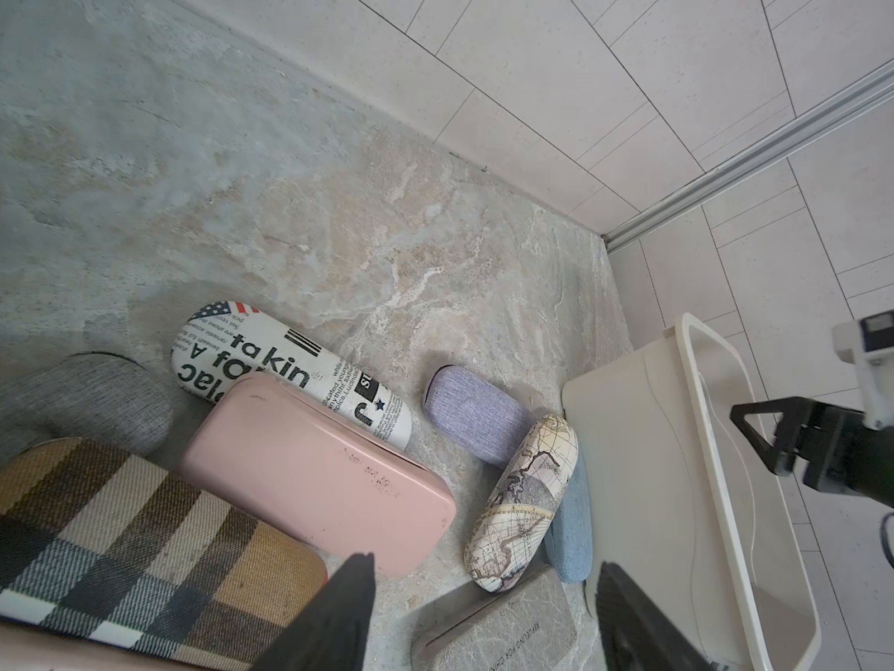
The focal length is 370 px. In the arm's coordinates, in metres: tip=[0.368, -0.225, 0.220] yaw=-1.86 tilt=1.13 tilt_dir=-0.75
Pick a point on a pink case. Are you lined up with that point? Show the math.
Pink case: pixel (315, 473)
Spot straight below the gripper: (280, 562)
Gap right in the picture ≈ 0.006 m
Gap up in the picture ≈ 0.043 m
Picture right, in the arm's axes = (cos(yaw), sin(yaw)) = (cos(-1.86), sin(-1.86)) = (-0.285, -0.958)
Picture up, in the arm's axes = (-sin(yaw), cos(yaw)) = (0.958, -0.285)
Move = gap right * picture right + gap up * picture up = 0.006 * (-0.285, -0.958) + 0.043 * (0.958, -0.285) = (0.039, -0.018) m
New position = tip + move = (0.368, -0.225) + (0.039, -0.018) = (0.407, -0.243) m
Length of the move = sqrt(0.039^2 + (-0.018)^2) = 0.043 m
Lined up (within 0.02 m)? 0.043 >= 0.02, so no
